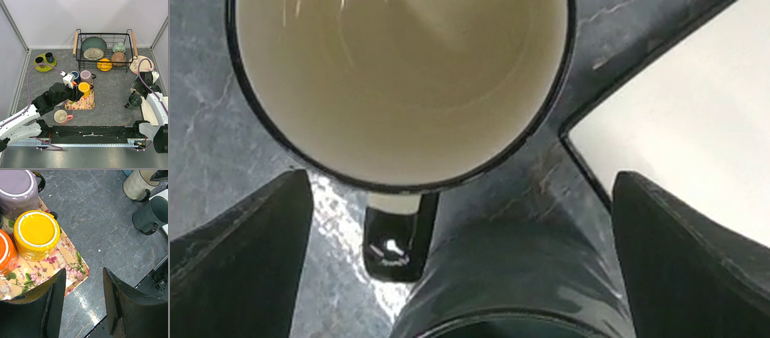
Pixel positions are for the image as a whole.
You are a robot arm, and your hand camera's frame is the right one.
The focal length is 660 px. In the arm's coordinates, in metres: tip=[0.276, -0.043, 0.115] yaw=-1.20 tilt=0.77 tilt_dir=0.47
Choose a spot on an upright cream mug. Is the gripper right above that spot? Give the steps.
Upright cream mug: at (401, 12)
Going straight down, the gripper lands at: (467, 169)
Offset right in the image: about -0.032 m
Offset up in the image: about 0.042 m
Image right, in the arm's axes = (cos(yaw), sin(yaw)) = (cos(-1.20), sin(-1.20)) = (0.362, -0.932)
Image up, in the arm's axes = (-sin(yaw), cos(yaw)) = (0.932, 0.362)
Move = offset right * image right + offset up * image up = -0.032 * (0.362, -0.932) + 0.042 * (0.932, 0.362) = (0.028, 0.045) m
New position = tip + move = (0.276, -0.043) + (0.028, 0.045) = (0.304, 0.002) m
Distance to move = sqrt(0.028^2 + 0.045^2) = 0.053 m
Lined up (within 0.02 m)? 0.053 >= 0.02, so no
